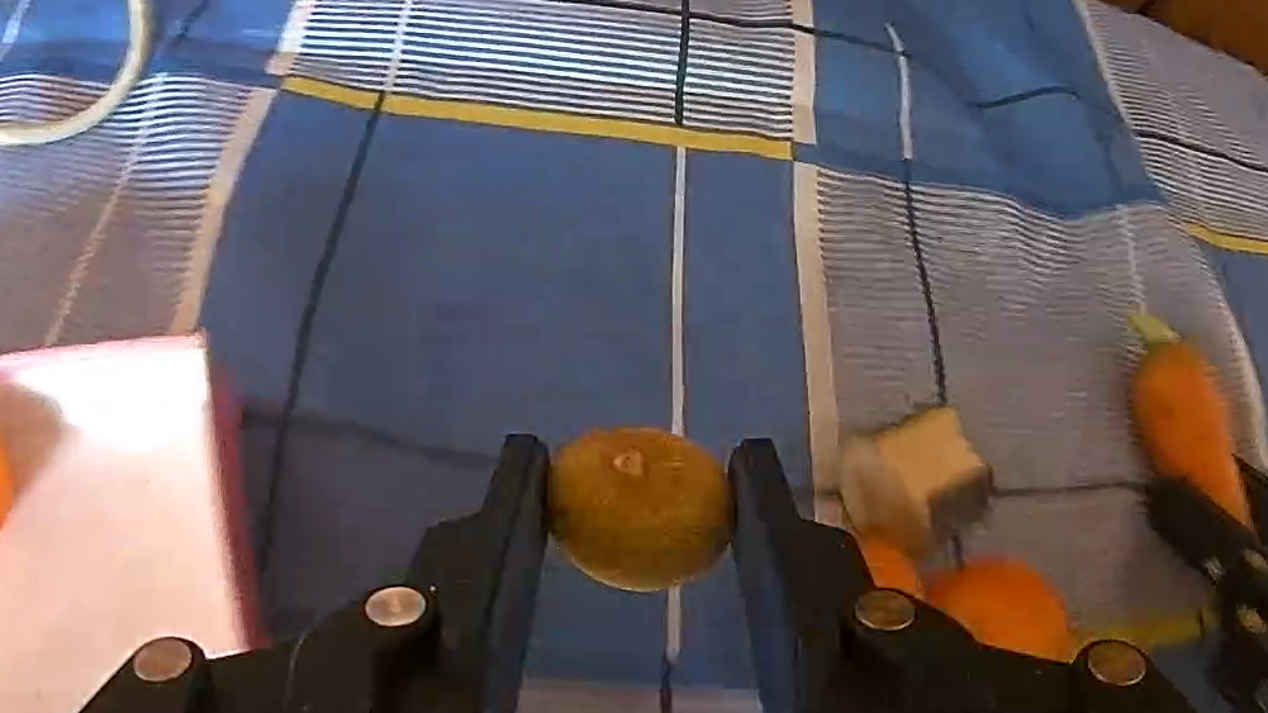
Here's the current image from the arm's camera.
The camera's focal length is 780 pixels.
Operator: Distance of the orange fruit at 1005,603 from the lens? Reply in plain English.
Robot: Around 147 mm.
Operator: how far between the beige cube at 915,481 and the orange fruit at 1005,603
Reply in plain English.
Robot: 36 mm or so.
